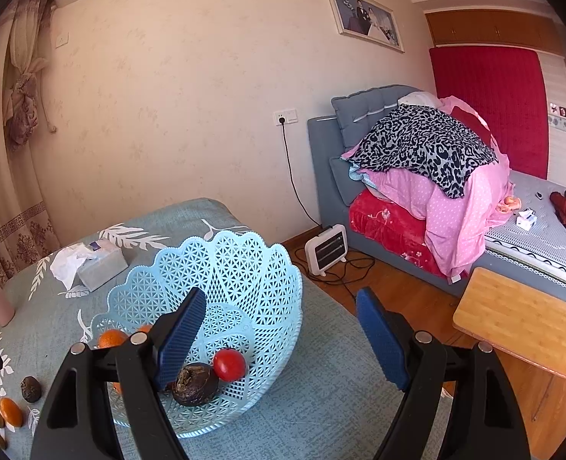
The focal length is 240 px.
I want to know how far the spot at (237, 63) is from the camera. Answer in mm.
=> Looks like 1134 millimeters.
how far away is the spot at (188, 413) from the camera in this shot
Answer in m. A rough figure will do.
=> Around 0.12 meters.
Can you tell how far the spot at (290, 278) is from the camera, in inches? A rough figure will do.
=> The spot at (290, 278) sits about 7 inches away.
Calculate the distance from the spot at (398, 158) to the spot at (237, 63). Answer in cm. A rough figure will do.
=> Estimated: 108 centimeters.
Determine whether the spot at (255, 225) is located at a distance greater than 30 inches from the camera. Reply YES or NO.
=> YES
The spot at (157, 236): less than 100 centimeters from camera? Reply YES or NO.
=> YES
